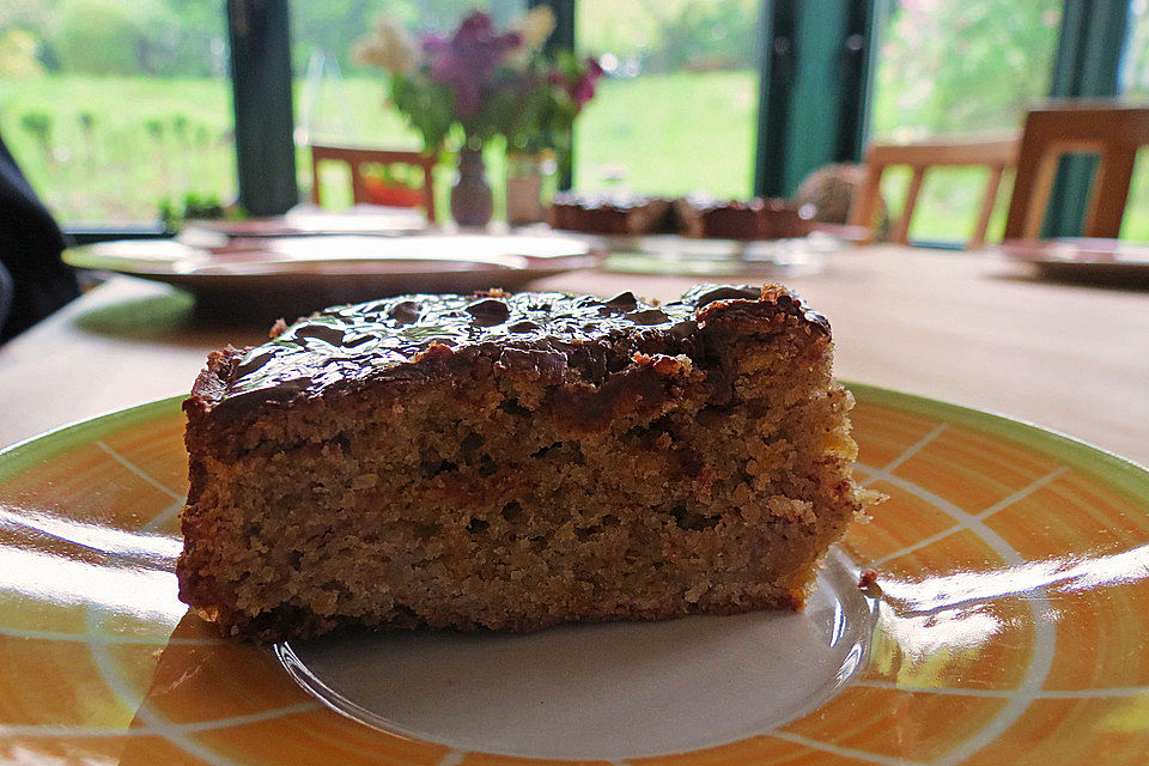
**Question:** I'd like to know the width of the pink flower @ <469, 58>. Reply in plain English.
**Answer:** It's about 0.10 meters across.

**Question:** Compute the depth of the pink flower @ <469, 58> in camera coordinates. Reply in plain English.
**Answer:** It's about 1.47 meters away.

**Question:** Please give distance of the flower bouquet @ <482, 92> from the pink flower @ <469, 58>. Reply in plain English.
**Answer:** Just about 0.06 meters.

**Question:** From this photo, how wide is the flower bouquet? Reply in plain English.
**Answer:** I'd estimate 0.31 meters.

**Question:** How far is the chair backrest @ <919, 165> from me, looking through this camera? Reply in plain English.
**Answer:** That's 1.80 meters.

